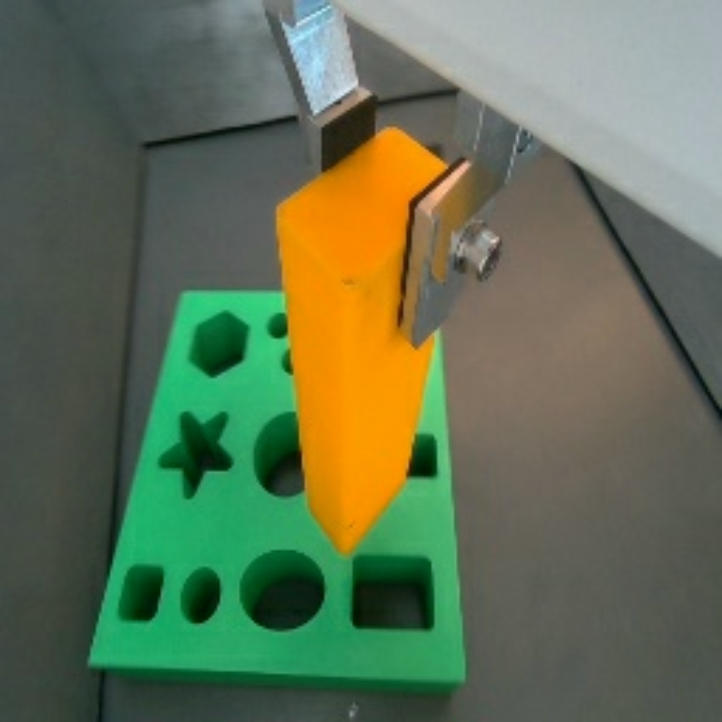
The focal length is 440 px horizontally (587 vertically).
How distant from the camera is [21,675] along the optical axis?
26.9 centimetres

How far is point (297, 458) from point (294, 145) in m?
0.338

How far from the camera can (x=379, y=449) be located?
187 millimetres

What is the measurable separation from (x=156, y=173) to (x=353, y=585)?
17.86 inches

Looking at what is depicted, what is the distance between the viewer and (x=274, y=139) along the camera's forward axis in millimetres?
577

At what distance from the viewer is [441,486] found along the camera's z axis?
31.1 centimetres

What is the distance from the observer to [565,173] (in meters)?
0.532

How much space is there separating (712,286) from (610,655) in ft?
0.906

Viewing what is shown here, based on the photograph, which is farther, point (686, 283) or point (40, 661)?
point (686, 283)

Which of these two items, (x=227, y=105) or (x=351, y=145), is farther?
(x=227, y=105)

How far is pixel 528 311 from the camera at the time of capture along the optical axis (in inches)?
17.35

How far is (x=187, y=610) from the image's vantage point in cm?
28.6

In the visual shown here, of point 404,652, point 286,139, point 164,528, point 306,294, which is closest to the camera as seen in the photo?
point 306,294

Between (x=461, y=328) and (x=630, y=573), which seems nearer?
(x=630, y=573)

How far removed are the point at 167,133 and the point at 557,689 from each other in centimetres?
61.7

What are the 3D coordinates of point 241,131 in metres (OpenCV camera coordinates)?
(-0.149, -0.234, 0.588)

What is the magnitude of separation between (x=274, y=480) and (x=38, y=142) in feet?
1.138

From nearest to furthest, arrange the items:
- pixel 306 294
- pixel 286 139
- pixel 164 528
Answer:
pixel 306 294 < pixel 164 528 < pixel 286 139

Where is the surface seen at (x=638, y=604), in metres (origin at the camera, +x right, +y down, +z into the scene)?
(0.209, 0.132, 0.319)

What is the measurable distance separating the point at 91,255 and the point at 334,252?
41.2 centimetres

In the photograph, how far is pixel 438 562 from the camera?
28.8 cm

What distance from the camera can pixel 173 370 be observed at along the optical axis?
1.175ft

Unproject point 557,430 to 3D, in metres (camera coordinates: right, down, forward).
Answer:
(0.178, 0.043, 0.383)
